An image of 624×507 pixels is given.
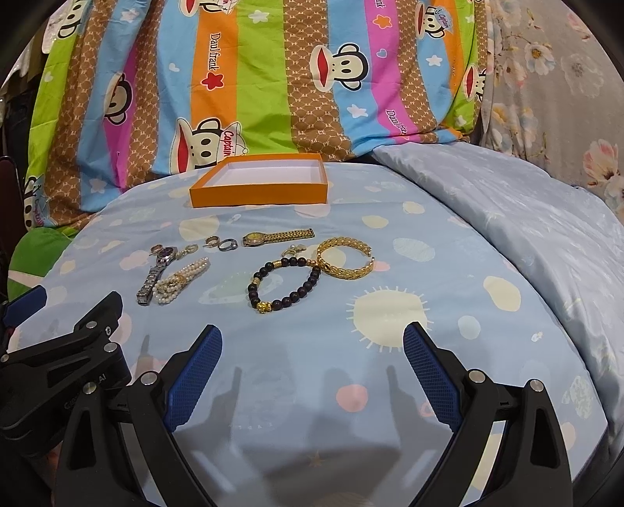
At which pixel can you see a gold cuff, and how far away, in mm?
(345, 259), 237 mm

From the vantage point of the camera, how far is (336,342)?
163 millimetres

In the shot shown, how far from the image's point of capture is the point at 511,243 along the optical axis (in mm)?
237

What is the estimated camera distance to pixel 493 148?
860 millimetres

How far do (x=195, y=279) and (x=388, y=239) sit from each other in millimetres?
212

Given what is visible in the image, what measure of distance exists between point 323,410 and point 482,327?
15.0 cm

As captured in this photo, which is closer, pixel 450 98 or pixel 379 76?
pixel 379 76

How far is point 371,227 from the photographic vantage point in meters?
0.290

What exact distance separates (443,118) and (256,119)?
0.654m

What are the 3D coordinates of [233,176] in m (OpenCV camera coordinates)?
(-0.161, -0.173, 0.447)

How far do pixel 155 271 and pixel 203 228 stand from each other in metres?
0.090

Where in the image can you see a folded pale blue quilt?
[527,218]

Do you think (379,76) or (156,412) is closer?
(156,412)

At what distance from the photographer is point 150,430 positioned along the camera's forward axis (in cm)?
4.2

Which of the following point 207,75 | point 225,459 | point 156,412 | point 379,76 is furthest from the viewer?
point 379,76

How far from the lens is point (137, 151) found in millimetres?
517

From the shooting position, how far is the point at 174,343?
0.511 feet

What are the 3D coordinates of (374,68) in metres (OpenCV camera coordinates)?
(0.202, -0.639, 0.588)

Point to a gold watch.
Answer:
(278,237)

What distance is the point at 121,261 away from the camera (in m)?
0.228

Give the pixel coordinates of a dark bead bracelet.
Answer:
(285, 285)
